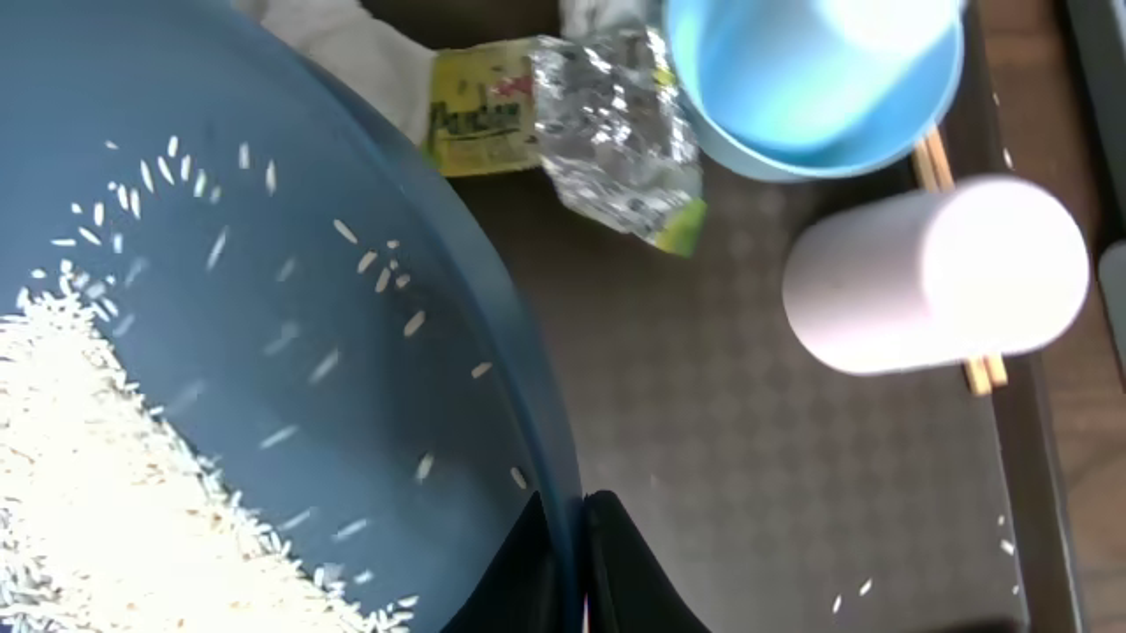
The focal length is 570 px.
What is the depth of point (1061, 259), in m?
0.180
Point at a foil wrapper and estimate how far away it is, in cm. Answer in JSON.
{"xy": [620, 155], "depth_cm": 22.5}
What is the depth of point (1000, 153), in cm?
27.3
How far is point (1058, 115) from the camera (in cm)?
27.7
